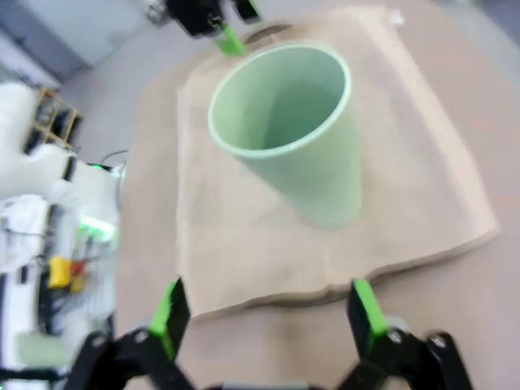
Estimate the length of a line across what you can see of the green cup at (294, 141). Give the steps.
Actual size ≈ 7.8 cm
Edges: (263, 179), (350, 74)
Size in pixels = √((350 - 263)² + (179 - 74)²) = 136 px
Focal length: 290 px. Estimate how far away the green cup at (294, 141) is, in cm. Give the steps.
Distance from the camera = focal length · actual size / size in pixels = 290 · 7.8 / 136 = 16.6 cm
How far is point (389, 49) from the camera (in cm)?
33.0
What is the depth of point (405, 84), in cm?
29.4
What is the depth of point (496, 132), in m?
0.239
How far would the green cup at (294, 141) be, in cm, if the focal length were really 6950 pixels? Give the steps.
Distance from the camera = focal length · actual size / size in pixels = 6950 · 7.8 / 136 = 398.6 cm
